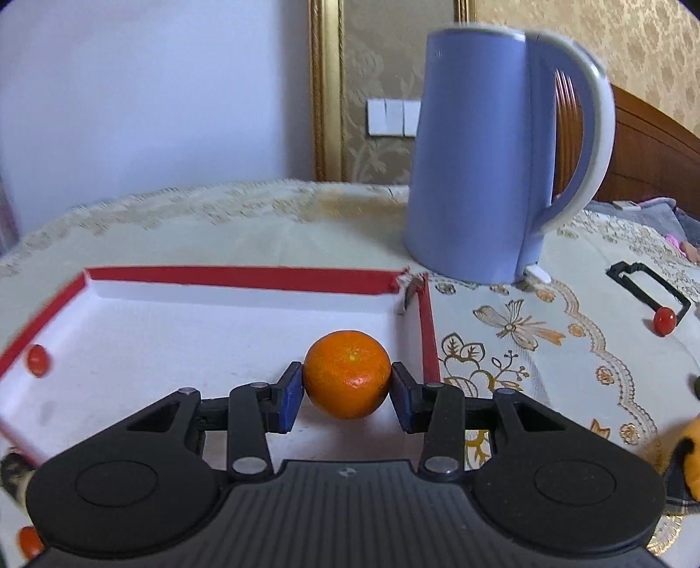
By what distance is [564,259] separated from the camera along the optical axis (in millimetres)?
323

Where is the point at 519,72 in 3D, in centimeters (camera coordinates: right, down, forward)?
(13.6, -17.0, 18.6)

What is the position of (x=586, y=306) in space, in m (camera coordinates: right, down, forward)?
(0.226, 0.015, 0.247)

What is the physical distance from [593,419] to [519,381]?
0.06 m

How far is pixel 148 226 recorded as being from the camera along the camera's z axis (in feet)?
1.38

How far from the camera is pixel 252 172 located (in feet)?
2.76

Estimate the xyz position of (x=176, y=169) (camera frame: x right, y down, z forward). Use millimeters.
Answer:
(-484, -348, 800)

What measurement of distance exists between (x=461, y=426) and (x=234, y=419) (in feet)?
0.18

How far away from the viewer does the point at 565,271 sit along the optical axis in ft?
0.99

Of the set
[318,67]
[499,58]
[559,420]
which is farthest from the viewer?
[318,67]

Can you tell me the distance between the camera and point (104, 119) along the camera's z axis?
67.3 cm

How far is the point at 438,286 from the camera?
282 mm

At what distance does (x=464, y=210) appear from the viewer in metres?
0.26

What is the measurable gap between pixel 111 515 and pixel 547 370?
23.9cm

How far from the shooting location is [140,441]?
0.06 m

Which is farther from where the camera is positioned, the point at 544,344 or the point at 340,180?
the point at 340,180

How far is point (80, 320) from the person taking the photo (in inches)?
9.41

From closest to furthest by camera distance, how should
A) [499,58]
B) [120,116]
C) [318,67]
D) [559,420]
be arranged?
[559,420] → [499,58] → [318,67] → [120,116]

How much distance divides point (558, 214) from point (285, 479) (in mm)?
263

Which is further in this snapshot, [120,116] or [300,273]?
[120,116]

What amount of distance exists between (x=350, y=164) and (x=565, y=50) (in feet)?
2.16

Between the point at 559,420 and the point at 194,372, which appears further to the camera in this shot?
the point at 194,372

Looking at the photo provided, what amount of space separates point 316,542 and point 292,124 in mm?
895
